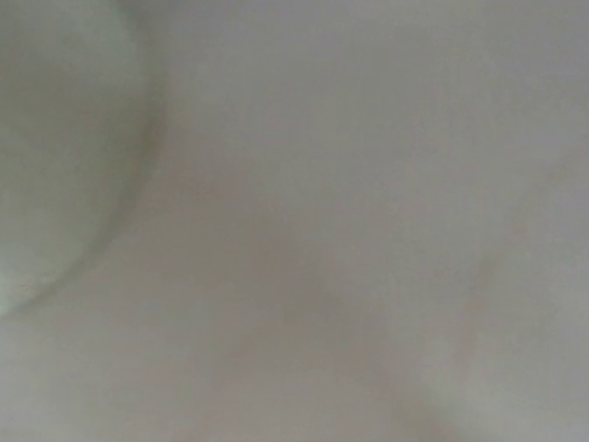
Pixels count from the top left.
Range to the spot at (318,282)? It's about 31.8 cm away.
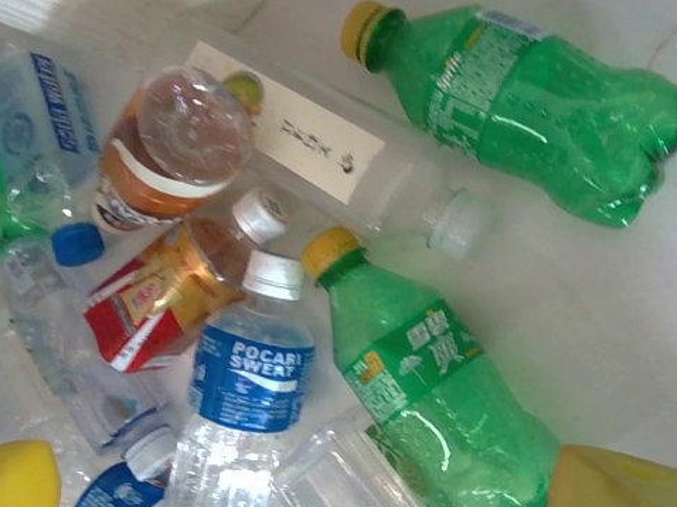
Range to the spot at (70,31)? It's about 30.1 cm away.
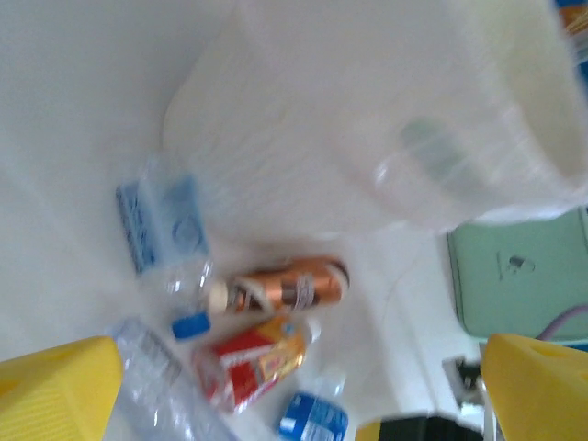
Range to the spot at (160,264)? It's about 28.7 cm away.
